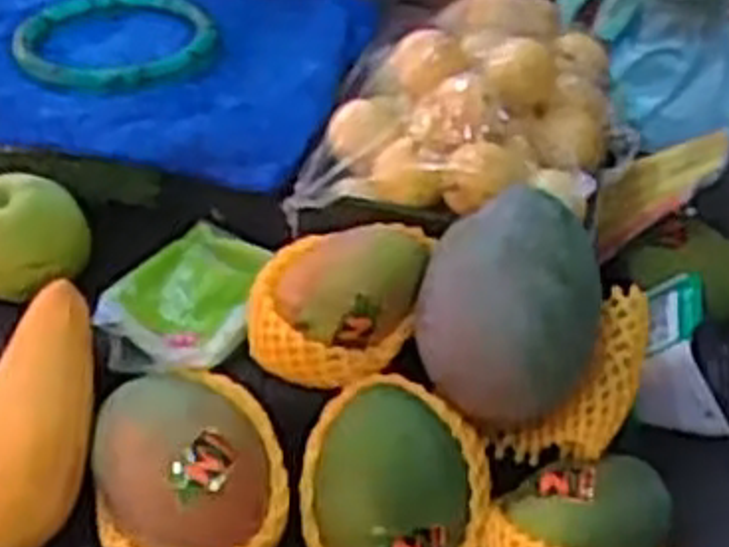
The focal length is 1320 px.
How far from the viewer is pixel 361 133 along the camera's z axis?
0.941m

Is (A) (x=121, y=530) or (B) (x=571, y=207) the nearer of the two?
(A) (x=121, y=530)

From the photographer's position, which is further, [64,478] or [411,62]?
[411,62]

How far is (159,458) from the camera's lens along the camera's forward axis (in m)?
0.816

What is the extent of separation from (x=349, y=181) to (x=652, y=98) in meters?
0.417

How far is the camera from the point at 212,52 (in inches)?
40.73

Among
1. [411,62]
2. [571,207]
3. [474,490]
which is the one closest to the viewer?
[474,490]

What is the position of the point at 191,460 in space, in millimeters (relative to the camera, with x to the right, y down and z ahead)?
(-103, 112, 803)

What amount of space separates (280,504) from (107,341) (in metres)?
0.162

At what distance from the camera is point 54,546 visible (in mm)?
823

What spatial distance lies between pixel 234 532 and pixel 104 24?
0.475 metres

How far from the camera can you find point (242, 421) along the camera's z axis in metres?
0.843

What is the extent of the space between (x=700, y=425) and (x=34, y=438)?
0.453 metres

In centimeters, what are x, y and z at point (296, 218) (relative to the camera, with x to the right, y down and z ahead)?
(-4.8, -3.9, 95.7)

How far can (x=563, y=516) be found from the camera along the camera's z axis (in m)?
0.773

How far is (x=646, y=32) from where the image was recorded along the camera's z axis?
1.224 meters

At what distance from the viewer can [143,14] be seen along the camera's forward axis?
3.603ft

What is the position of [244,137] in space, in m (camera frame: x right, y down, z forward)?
(-0.086, -0.099, 0.981)

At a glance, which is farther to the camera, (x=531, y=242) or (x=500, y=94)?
(x=500, y=94)

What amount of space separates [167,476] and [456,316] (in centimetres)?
19.8

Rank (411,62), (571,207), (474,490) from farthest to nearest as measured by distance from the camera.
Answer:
(411,62), (571,207), (474,490)

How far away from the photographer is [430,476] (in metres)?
0.794

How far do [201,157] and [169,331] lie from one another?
146 mm
